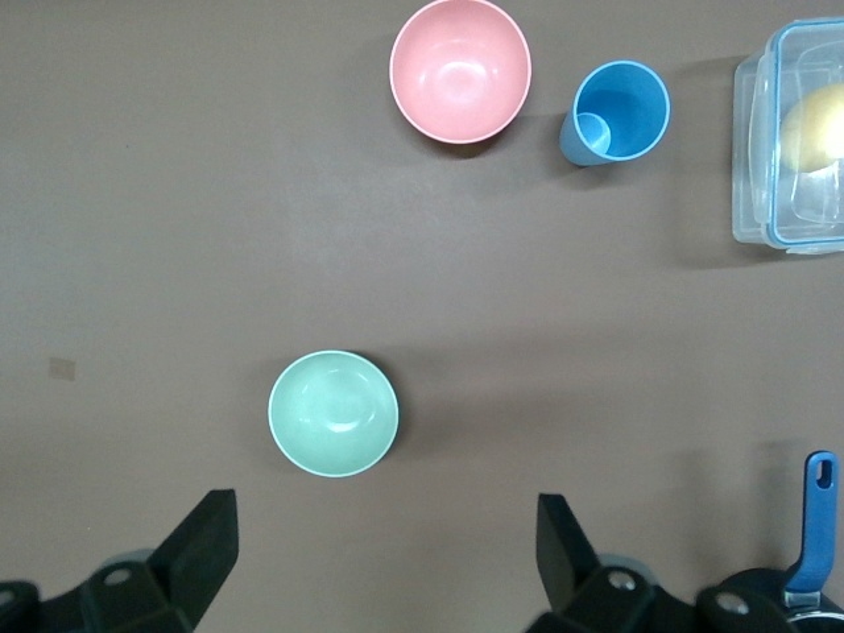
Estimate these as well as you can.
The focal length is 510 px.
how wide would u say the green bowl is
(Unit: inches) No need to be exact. Maybe 5 in.
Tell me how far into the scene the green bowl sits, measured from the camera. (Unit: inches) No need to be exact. About 23 in.
